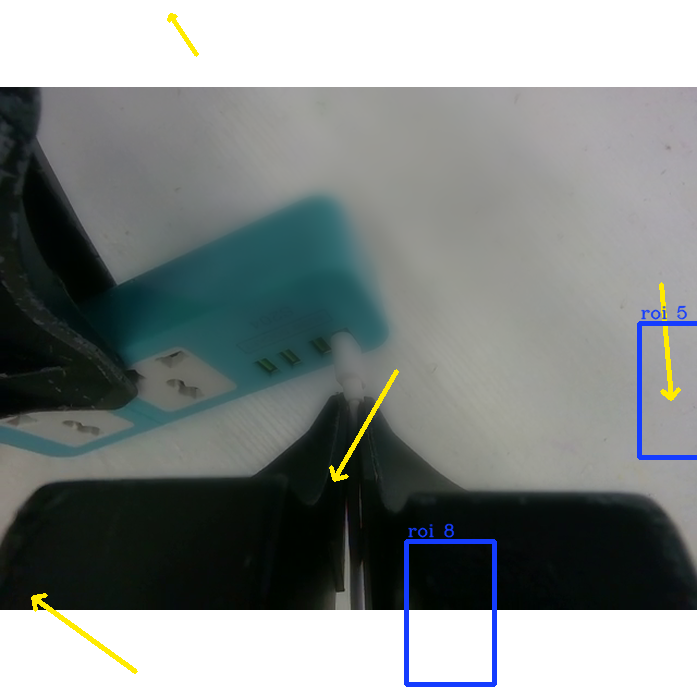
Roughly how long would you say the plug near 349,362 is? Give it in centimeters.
about 2.4 cm
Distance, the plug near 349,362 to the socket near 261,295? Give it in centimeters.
about 3.5 cm
